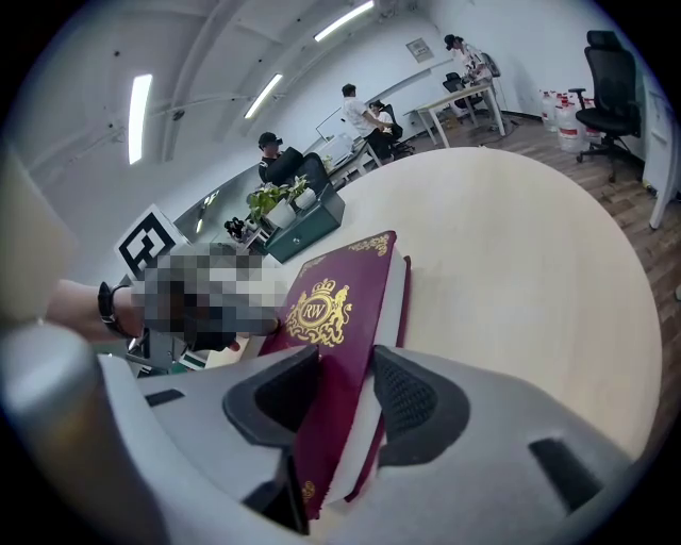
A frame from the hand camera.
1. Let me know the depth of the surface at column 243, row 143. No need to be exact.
Close to 3.6m.
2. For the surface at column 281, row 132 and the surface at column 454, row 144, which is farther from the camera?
The surface at column 281, row 132 is further away.
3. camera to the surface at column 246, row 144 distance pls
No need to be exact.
It's about 3.7m away.
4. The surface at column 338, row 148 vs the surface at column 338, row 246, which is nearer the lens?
The surface at column 338, row 246 is closest.
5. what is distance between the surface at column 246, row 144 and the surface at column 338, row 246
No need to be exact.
Straight line: 5.8m.
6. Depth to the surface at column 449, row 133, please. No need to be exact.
Roughly 2.3m.
